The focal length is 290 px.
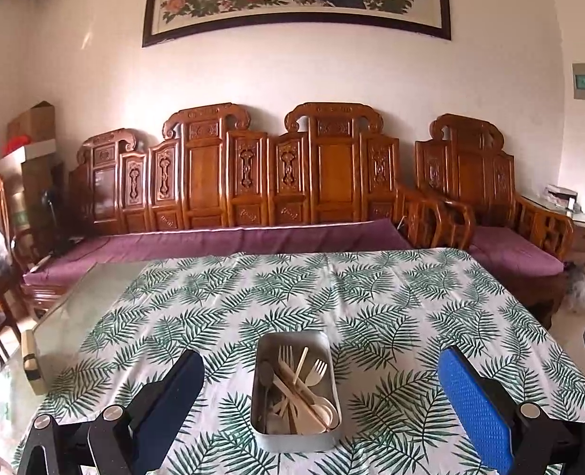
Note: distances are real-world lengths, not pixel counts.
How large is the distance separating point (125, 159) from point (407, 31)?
5.978 feet

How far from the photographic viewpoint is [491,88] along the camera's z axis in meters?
1.34

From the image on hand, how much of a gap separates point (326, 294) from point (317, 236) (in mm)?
667

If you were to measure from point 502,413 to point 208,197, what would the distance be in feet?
5.30

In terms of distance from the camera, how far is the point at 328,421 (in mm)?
345

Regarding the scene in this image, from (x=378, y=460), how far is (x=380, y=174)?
1416mm

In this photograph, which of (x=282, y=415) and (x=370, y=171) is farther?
(x=370, y=171)

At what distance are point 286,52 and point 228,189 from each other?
2.732ft

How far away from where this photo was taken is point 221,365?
493 millimetres

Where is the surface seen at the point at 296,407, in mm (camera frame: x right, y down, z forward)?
(1, 254, 386)

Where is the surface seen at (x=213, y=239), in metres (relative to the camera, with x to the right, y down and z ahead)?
(-0.386, 0.005, 1.388)

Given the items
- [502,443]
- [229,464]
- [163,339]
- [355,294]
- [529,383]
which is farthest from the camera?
[355,294]

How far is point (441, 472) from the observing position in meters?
0.26

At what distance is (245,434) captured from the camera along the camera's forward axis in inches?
13.96

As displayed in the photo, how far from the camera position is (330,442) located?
31.4 cm

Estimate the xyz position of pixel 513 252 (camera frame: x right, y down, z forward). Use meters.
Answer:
(1.030, 0.045, 1.084)

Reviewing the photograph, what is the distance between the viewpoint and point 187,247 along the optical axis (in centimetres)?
132.4

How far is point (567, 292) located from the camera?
1.16 m

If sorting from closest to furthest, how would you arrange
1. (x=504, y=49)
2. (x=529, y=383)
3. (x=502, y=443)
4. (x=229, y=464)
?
(x=502, y=443) → (x=229, y=464) → (x=529, y=383) → (x=504, y=49)

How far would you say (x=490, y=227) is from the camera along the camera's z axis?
141.6cm

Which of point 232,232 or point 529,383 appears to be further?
point 232,232

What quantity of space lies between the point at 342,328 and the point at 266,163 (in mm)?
1135

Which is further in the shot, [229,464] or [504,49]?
[504,49]
